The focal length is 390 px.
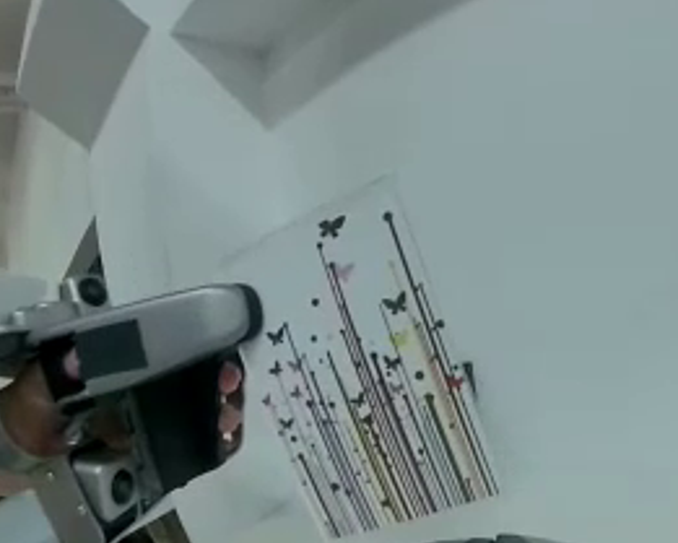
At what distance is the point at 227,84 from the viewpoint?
0.653 meters

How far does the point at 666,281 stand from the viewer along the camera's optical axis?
279 mm

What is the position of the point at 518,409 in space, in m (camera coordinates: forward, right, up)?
(0.396, 0.197, -0.157)

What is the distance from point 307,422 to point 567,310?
30.9 cm

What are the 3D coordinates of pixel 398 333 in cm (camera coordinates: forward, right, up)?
(15.2, 2.2, -2.4)

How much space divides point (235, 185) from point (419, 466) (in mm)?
557

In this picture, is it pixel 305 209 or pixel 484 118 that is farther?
pixel 305 209

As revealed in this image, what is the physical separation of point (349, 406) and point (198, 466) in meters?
0.107

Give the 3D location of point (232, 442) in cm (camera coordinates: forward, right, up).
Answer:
(20.8, -6.1, -8.8)

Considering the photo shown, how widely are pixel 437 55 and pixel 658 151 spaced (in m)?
0.284

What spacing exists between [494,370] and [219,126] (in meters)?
0.537

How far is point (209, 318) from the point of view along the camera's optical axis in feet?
0.552

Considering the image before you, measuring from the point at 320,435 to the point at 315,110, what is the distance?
0.543m

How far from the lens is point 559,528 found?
0.872 feet

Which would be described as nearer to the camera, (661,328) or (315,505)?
(315,505)

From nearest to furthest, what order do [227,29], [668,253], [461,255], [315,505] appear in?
[315,505], [668,253], [461,255], [227,29]

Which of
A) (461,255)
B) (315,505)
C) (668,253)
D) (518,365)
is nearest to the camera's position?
(315,505)

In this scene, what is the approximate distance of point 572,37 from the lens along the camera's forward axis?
0.336 m

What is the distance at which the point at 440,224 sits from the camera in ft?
1.514

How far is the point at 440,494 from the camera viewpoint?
5.47 inches

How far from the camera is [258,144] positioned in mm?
671

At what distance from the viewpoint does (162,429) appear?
20.1cm

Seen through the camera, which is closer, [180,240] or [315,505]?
[315,505]
